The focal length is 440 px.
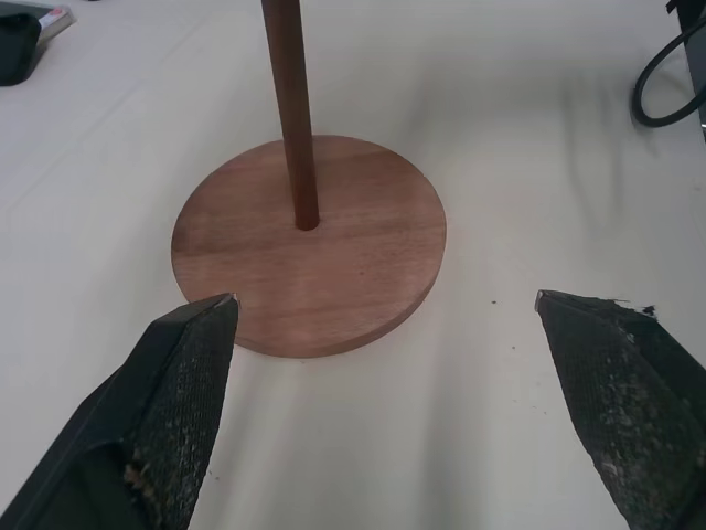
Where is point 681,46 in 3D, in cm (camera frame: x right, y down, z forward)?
(24.5, -16.5, 32.1)

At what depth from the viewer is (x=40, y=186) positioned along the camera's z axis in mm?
279

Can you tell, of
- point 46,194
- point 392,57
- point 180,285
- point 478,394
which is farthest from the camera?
point 392,57

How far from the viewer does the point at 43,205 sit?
0.267 metres

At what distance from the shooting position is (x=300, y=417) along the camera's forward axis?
18.2 centimetres

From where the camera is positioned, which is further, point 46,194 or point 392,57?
point 392,57

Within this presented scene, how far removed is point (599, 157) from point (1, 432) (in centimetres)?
34.2

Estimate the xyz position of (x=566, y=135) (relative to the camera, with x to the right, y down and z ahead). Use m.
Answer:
(0.136, -0.084, 0.276)

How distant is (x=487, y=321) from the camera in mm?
203

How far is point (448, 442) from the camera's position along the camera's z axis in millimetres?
173

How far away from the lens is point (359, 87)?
0.315 metres

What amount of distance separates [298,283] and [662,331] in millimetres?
158

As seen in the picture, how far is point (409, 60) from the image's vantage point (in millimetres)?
332

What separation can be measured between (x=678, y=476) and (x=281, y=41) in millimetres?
154

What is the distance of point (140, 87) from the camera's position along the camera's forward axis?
34.1cm

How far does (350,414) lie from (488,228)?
12.4 cm

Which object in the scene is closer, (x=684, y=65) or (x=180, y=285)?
(x=180, y=285)

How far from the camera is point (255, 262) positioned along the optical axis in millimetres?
218

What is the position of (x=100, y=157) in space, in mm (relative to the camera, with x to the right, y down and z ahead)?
(-171, -74, 292)

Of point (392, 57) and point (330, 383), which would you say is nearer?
point (330, 383)

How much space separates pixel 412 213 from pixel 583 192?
103 millimetres

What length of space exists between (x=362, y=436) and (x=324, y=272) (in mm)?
77

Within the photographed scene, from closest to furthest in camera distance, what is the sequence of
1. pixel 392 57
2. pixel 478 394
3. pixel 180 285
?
pixel 478 394, pixel 180 285, pixel 392 57
